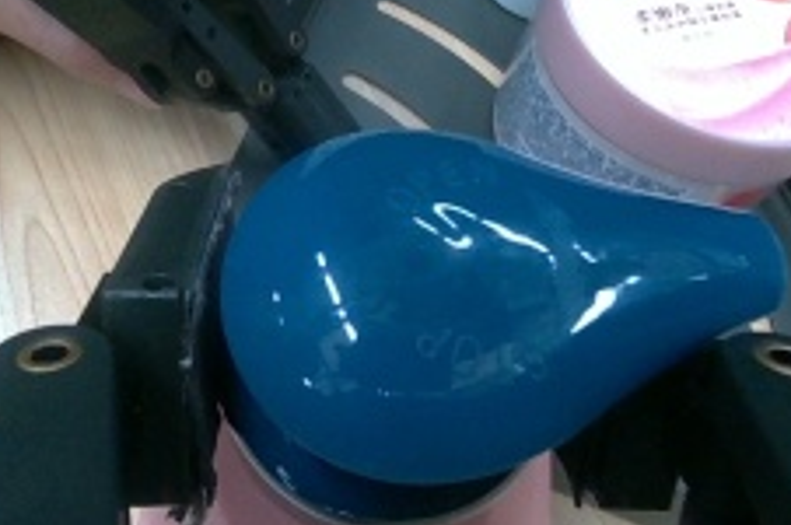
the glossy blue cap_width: 45mm.
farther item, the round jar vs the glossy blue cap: The round jar.
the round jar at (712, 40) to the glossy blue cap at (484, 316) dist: 174mm.
